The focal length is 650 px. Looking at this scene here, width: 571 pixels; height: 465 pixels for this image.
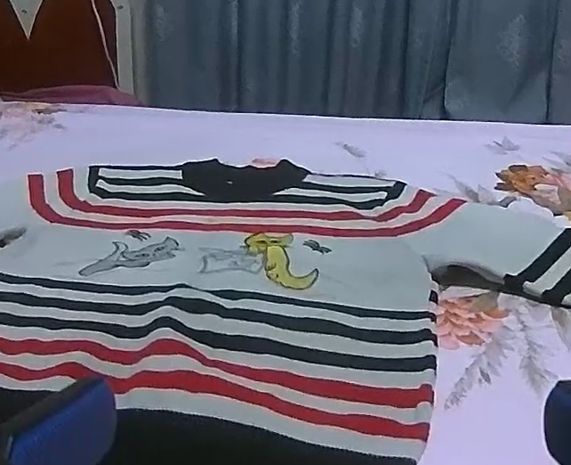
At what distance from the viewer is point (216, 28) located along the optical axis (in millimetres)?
2006

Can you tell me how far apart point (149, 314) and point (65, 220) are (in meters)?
0.232

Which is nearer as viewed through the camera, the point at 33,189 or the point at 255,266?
the point at 255,266

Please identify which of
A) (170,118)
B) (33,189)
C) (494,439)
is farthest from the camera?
(170,118)

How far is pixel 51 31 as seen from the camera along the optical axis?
209.1 cm

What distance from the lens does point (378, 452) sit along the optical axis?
1.293 feet

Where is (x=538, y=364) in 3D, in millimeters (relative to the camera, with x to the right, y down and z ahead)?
(193, 102, 472)

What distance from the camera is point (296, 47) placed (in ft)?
6.531

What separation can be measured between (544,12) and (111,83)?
141.5 centimetres

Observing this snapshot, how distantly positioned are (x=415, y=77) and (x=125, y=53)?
954 millimetres

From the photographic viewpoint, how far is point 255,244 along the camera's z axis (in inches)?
25.66

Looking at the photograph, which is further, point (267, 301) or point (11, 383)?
point (267, 301)

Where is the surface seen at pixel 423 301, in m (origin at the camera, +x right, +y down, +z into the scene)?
(0.117, 0.059, 0.548)

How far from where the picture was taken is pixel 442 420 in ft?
1.381

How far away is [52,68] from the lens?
6.995 feet

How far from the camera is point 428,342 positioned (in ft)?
1.632

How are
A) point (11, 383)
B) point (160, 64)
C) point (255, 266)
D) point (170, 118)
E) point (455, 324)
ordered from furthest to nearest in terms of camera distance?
point (160, 64) > point (170, 118) > point (255, 266) > point (455, 324) > point (11, 383)

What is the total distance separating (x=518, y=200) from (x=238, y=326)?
0.410 metres

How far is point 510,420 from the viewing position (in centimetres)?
41.9

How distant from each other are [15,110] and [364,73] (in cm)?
120.8

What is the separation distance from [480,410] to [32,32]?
2116 millimetres

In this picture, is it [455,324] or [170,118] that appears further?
[170,118]

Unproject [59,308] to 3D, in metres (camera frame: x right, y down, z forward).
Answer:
(-0.198, 0.066, 0.549)
